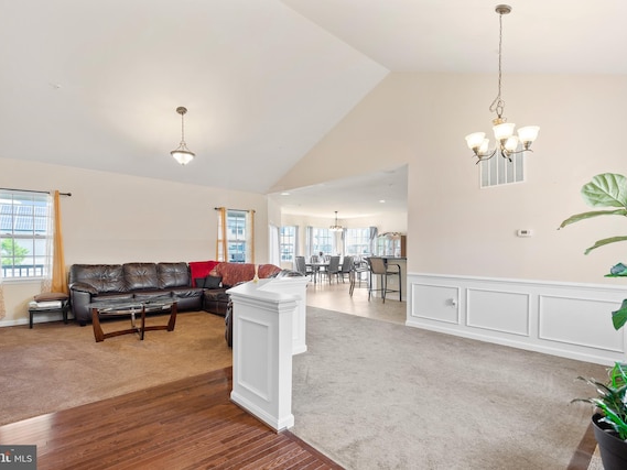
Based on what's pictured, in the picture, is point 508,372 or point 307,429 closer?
point 307,429

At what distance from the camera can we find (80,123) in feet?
16.1

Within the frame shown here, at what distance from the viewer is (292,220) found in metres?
12.9

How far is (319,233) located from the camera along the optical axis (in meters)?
13.8

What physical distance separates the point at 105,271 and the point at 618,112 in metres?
7.48

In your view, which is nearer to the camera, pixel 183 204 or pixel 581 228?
pixel 581 228

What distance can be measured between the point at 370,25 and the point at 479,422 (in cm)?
385

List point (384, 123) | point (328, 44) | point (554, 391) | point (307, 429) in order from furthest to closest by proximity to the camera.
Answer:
1. point (384, 123)
2. point (328, 44)
3. point (554, 391)
4. point (307, 429)

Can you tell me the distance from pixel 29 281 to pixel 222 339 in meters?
3.56

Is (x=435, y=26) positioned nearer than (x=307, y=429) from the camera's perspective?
No

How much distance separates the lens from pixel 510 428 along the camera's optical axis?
231 centimetres

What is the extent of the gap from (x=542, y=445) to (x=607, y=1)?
3064 millimetres

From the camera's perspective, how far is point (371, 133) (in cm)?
566

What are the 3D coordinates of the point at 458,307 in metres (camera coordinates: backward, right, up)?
(-4.61, 2.01, -1.01)

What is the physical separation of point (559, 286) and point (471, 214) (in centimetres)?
131

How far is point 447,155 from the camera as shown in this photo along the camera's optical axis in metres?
4.72

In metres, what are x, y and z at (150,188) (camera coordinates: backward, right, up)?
(-6.67, -3.27, 0.93)

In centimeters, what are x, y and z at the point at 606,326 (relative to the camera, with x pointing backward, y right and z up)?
(-355, 312, -97)

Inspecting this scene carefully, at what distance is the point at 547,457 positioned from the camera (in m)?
2.00

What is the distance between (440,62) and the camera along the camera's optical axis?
164 inches

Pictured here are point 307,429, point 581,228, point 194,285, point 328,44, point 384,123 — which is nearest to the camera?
point 307,429

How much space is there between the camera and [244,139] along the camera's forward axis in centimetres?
613

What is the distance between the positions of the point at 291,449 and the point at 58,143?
18.5ft
